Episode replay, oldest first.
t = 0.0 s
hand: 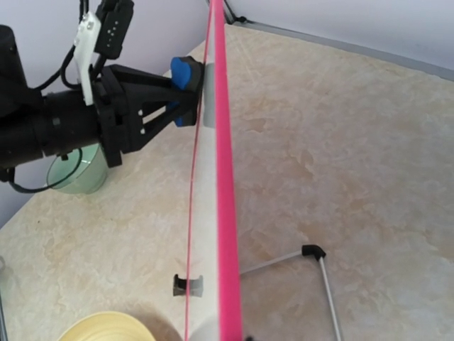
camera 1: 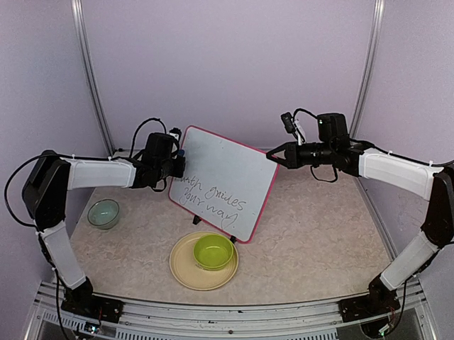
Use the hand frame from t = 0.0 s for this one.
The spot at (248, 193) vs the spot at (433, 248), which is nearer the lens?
The spot at (433, 248).
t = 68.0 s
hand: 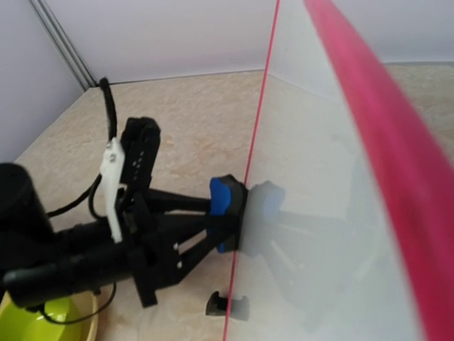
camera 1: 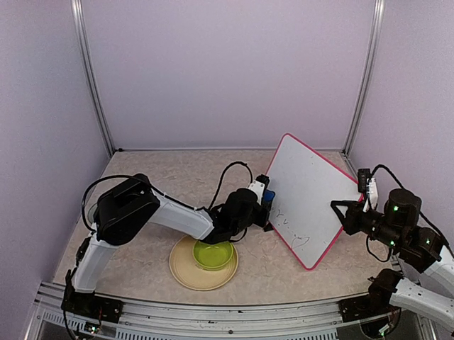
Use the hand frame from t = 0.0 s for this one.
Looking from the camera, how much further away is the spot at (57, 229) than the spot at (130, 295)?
Approximately 16.1 cm.
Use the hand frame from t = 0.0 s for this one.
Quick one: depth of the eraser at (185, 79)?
Approximately 34.6 cm.
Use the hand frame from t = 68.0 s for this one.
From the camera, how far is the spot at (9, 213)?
Approximately 22.6 cm.
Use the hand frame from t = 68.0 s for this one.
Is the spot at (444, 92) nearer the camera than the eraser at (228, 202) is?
No.
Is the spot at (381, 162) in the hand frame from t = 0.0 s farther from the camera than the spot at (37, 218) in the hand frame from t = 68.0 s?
Yes.
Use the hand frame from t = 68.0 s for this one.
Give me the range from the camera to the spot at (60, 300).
Approximately 37.2 cm.
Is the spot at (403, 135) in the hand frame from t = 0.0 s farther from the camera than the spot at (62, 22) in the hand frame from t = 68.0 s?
No.
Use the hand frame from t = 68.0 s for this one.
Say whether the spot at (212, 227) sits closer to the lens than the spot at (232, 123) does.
Yes.
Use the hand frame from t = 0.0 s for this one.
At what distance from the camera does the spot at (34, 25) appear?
Approximately 63.2 cm.
